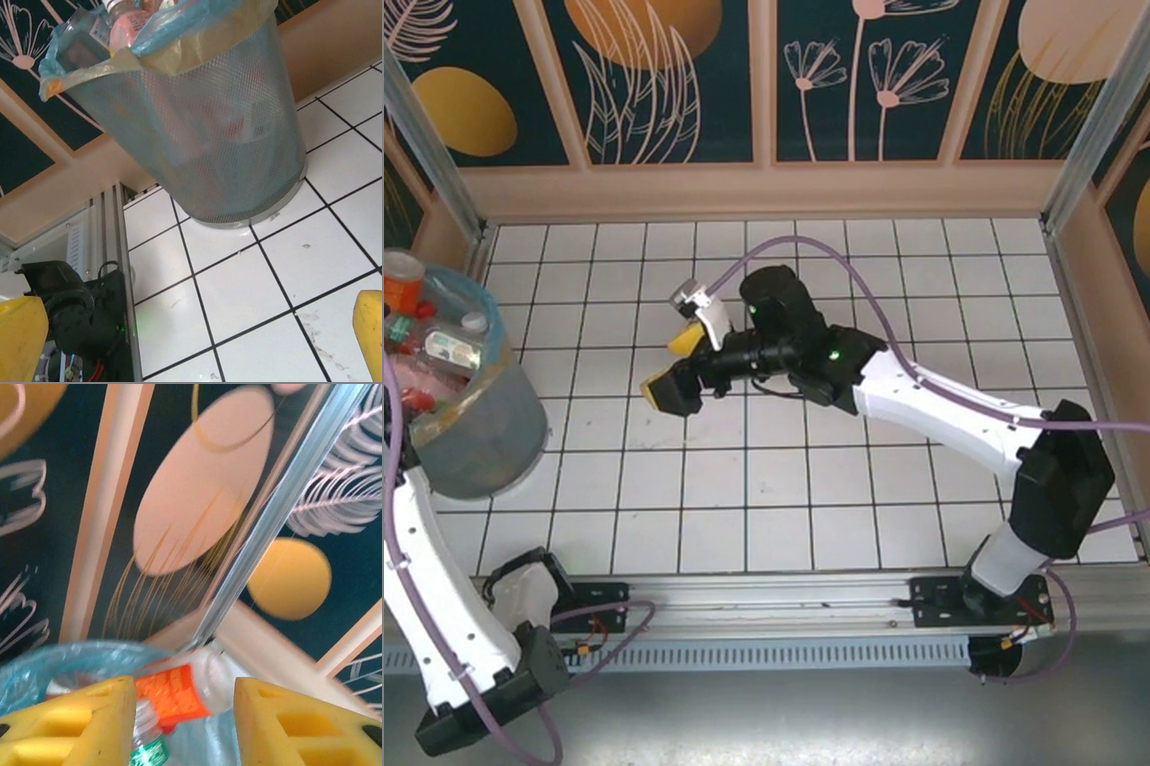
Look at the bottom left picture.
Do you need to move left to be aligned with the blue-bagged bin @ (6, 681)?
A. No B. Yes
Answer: B
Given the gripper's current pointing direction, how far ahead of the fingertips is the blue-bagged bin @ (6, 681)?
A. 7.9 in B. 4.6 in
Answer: B
